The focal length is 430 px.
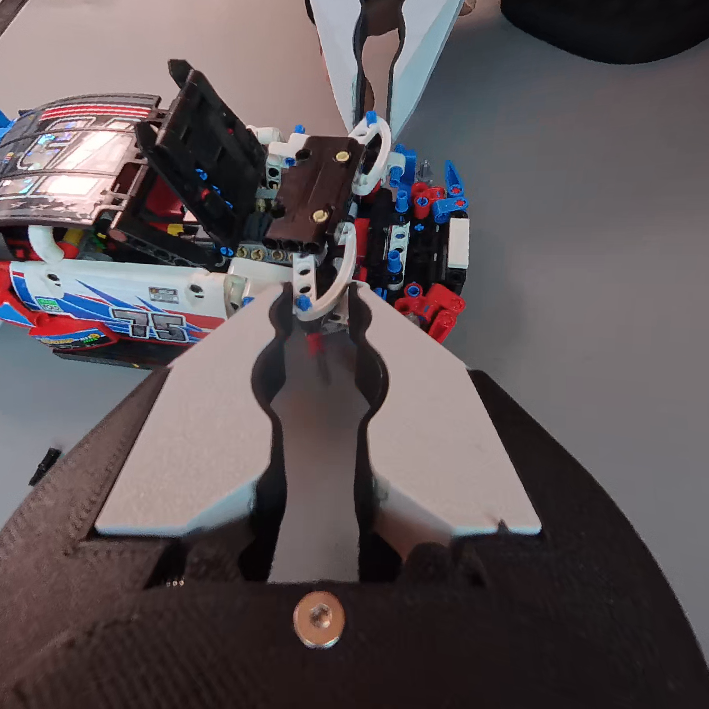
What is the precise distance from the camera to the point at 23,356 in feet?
0.66

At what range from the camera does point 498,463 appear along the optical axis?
7.7 cm

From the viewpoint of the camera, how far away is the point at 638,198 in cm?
21.3

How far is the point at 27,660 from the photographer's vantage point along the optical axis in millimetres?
49

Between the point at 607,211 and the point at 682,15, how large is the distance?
0.14 m

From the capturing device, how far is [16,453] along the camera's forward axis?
0.593 ft

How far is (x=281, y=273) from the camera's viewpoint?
16.1 cm

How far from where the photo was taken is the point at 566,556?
65mm

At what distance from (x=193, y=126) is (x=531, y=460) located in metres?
0.14

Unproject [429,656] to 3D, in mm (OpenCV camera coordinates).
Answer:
(8, 33, 50)

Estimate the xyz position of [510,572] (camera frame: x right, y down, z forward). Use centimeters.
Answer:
(2.1, 3.0, 6.3)

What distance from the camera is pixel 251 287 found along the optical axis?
0.16m

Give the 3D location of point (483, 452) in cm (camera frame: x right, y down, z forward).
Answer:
(2.2, 1.7, 8.0)

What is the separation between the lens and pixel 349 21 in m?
0.17

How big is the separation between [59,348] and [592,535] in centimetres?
21.6
